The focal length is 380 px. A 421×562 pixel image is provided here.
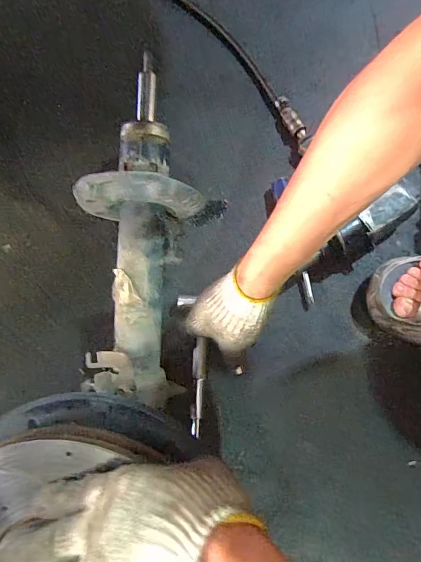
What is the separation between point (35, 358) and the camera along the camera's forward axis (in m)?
0.511

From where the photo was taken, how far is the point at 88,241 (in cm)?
58.4

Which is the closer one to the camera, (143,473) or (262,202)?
(143,473)

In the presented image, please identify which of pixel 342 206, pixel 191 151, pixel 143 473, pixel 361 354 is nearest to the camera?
pixel 143 473

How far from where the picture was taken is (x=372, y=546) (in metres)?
0.477

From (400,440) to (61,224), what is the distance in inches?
22.63

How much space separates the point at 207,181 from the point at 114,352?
307 mm

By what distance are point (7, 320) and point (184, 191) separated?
31.9 cm

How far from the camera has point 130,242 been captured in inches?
17.37

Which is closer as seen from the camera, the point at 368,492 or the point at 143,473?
the point at 143,473

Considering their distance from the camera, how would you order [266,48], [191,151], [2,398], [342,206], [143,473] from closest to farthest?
[143,473], [342,206], [2,398], [191,151], [266,48]

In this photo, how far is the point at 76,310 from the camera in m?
0.552

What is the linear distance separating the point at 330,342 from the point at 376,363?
71 mm

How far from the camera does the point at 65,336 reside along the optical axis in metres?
0.534

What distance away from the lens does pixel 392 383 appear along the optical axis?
1.780 ft

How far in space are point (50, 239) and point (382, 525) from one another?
0.596 metres

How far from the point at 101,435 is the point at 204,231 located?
13.88 inches

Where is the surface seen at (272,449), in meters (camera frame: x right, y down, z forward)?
(0.083, 0.224, 0.511)

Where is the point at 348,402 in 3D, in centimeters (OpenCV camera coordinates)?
(19.4, 17.1, 53.7)

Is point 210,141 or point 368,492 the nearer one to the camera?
point 368,492

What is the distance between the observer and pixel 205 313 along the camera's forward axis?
0.426m

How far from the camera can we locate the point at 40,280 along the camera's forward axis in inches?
21.86

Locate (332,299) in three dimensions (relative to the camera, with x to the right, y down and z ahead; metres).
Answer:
(0.180, 0.026, 0.563)
